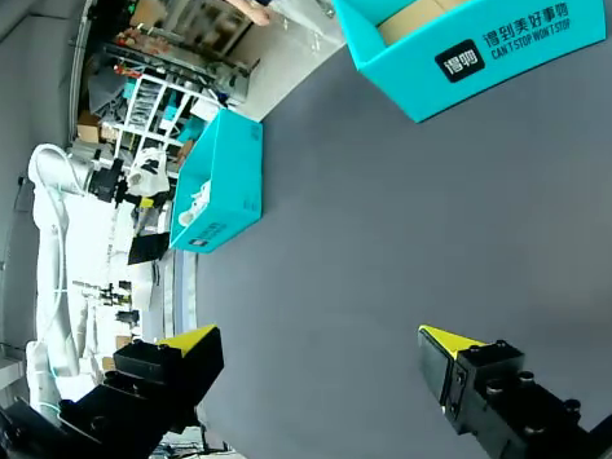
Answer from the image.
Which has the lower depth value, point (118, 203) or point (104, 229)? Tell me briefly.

Point (118, 203).

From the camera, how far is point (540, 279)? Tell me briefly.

Depth: 8.1 inches.

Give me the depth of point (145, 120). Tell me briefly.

About 126.8 inches.

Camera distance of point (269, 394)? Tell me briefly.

Roughly 20.4 inches from the viewpoint.

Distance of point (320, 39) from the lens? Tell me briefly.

Maybe 85.8 inches.

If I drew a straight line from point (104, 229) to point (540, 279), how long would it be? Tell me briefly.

~184.9 inches

